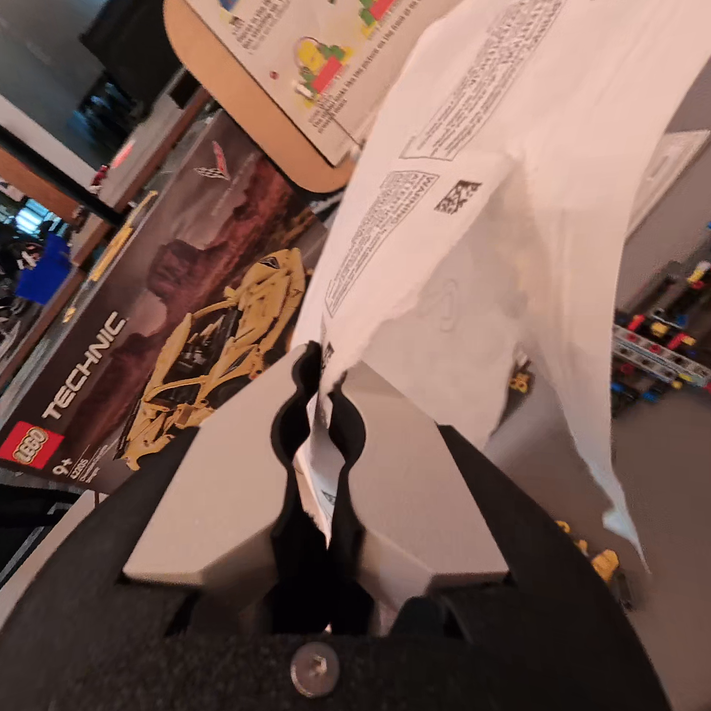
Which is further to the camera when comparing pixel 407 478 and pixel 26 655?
pixel 407 478

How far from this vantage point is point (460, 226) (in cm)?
11.4

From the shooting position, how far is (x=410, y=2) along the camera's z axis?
0.441 metres

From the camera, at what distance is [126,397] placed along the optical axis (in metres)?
0.379

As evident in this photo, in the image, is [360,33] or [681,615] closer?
[681,615]

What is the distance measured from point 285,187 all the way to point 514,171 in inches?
13.65

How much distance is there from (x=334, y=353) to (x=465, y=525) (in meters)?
0.064

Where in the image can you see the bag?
(464, 236)

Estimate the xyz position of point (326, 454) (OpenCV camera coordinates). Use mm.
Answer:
(-10, 33, 129)

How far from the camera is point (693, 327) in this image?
1.027ft

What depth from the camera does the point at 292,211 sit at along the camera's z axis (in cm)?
43.5

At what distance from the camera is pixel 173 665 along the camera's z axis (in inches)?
1.75

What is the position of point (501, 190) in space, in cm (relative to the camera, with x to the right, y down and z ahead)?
(4.2, -4.7, 12.6)

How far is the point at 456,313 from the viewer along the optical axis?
0.156 meters

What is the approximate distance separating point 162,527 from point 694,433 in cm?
34.4

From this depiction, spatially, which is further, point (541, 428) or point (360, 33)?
point (360, 33)

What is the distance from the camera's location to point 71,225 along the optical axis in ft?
5.652

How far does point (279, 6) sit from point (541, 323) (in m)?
0.460
